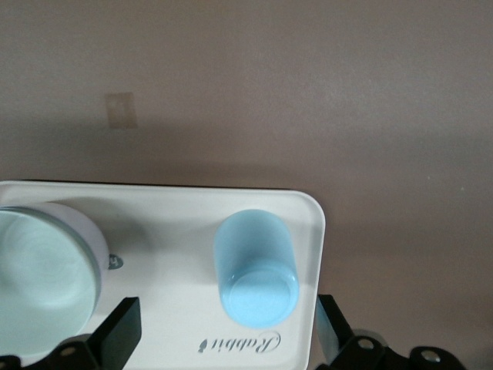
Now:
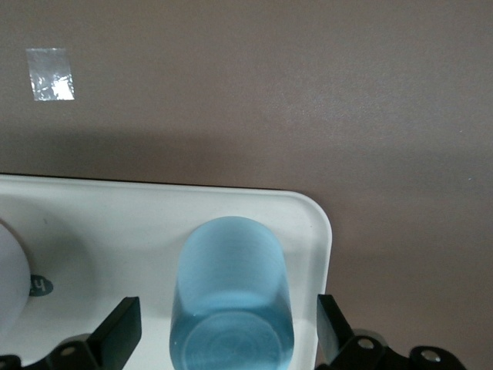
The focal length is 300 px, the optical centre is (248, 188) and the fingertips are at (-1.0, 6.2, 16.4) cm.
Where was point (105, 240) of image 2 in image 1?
[160, 228]
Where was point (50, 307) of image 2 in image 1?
[121, 277]
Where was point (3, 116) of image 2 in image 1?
[88, 141]
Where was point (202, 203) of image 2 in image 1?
[230, 200]
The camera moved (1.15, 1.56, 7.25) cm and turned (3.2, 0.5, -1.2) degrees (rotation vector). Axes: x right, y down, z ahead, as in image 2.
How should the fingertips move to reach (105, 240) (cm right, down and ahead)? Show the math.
In image 1: (160, 228)
Lens distortion: small
Without the rotation = (160, 228) rotated by (-3.2, -0.5, 1.2) degrees = (155, 243)
Disparity in x = 155 - 105 = 50 px
Pixels from centre = 155 - 248 = -93 px
Depth = (focal length * move right - pixels from centre * move ahead) / disparity = (300 * 1.15 - (-93) * 7.25) / 50 = (345 - (-674.25)) / 50 = 1019.25 / 50 = 20.4 cm
Right of the camera ≈ -9.9 cm
Down from the camera ≈ 3.6 cm
Offset = (right, down, depth) - fingertips = (-9.9, 3.6, 20.4) - (-1.0, 6.2, 16.4) = (-8.9, -2.6, 4.0) cm
Between the fingers? no
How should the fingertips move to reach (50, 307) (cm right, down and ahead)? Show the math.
In image 1: (121, 277)
Lens distortion: small
Without the rotation = (121, 277) rotated by (-3.2, -0.5, 1.2) degrees = (113, 293)
Disparity in x = 113 - 50 = 63 px
Pixels from centre = 113 - 248 = -135 px
Depth = (focal length * move right - pixels from centre * move ahead) / disparity = (300 * 1.15 - (-135) * 7.25) / 63 = (345 - (-978.75)) / 63 = 1323.75 / 63 = 21.0 cm
Right of the camera ≈ -14.1 cm
Down from the camera ≈ 8.5 cm
Offset = (right, down, depth) - fingertips = (-14.1, 8.5, 21.0) - (-1.0, 6.2, 16.4) = (-13.1, 2.3, 4.6) cm
Between the fingers? no
